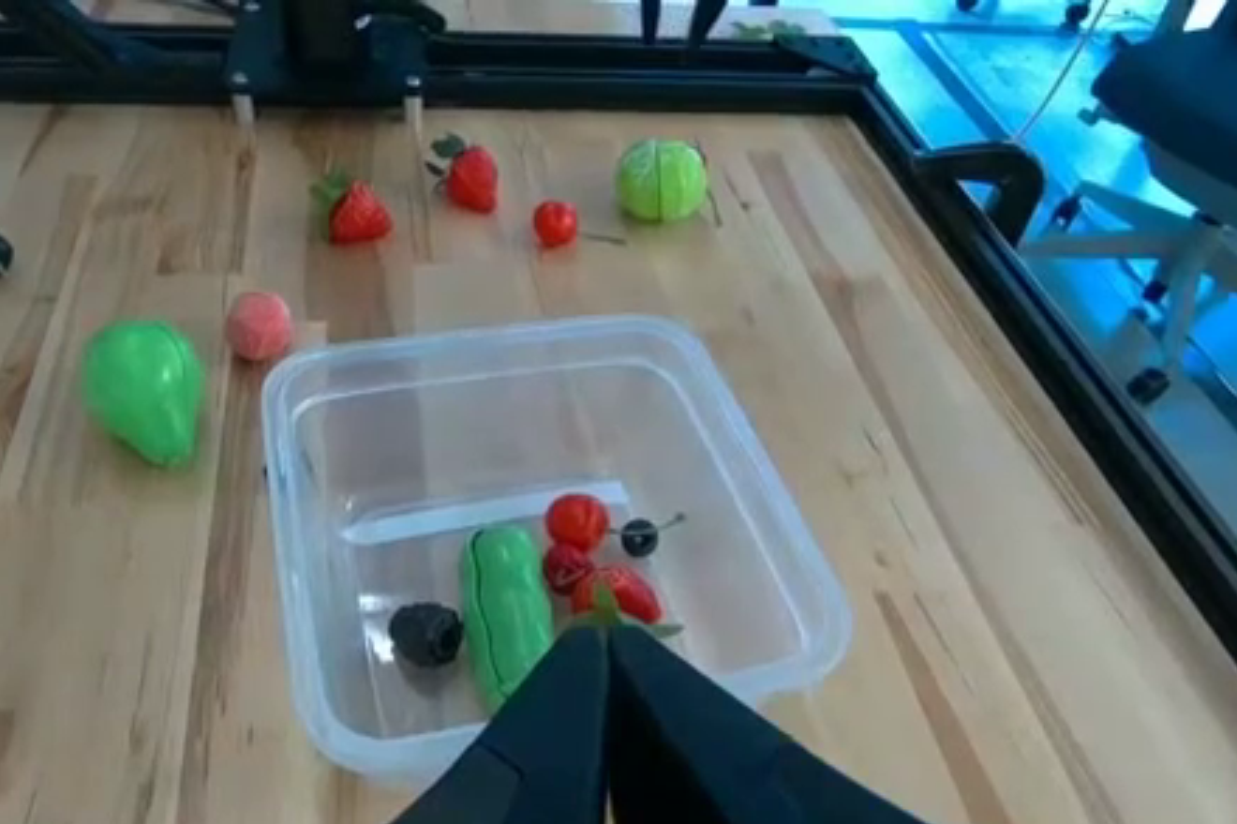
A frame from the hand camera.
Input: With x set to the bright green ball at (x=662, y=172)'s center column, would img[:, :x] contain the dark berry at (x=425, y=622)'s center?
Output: Yes.
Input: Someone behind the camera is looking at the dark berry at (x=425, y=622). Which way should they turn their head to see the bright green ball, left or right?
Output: Right.
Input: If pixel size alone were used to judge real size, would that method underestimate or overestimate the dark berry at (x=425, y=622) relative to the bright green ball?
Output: Overestimate.
